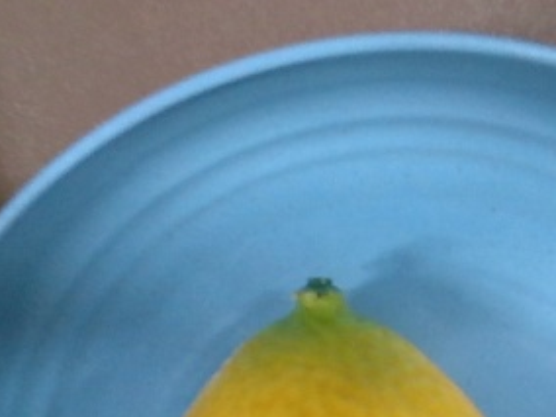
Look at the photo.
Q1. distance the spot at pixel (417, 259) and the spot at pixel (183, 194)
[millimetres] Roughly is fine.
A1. roughly 44 millimeters

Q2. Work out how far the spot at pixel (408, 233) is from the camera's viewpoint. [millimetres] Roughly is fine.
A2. Its depth is about 139 millimeters.

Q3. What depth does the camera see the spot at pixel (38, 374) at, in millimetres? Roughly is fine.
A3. Close to 144 millimeters.

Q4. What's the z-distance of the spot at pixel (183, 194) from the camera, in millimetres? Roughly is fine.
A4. The camera is 139 millimeters from the spot at pixel (183, 194).

